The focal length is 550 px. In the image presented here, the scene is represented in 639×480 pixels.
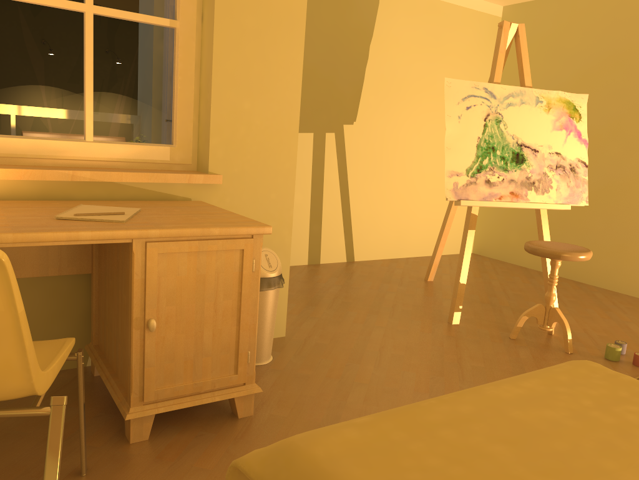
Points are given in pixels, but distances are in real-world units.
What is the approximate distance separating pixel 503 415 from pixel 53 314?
1.80 metres

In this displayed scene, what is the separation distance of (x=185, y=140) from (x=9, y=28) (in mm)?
800

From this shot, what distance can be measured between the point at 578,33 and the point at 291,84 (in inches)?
126

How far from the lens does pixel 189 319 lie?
6.08 feet

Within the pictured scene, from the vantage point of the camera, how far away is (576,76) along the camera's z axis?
468 centimetres

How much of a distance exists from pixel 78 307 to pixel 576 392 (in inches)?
74.6

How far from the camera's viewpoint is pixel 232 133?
99.9 inches

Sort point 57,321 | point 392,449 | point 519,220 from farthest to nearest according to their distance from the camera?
point 519,220 > point 57,321 > point 392,449

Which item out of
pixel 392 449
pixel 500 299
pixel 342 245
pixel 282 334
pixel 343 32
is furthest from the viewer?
pixel 342 245

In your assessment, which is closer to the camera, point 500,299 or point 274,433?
point 274,433

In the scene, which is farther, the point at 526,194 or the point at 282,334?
the point at 526,194

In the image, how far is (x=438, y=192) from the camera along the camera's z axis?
5.27 m

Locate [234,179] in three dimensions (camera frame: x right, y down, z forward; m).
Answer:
(-0.40, -0.28, 2.59)

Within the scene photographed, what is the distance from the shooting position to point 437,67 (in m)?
4.97

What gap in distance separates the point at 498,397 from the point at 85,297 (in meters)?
1.71

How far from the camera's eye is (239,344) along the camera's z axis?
6.45 feet

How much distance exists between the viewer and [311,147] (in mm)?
4411

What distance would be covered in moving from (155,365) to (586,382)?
1304 mm

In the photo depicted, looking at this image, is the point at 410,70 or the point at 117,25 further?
the point at 410,70

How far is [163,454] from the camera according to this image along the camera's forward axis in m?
1.78

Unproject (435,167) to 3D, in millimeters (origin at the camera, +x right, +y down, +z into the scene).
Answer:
(1085, -675, 5185)

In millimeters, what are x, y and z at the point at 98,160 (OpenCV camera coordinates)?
(-943, -338, 2367)

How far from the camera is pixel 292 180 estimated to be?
2758 mm
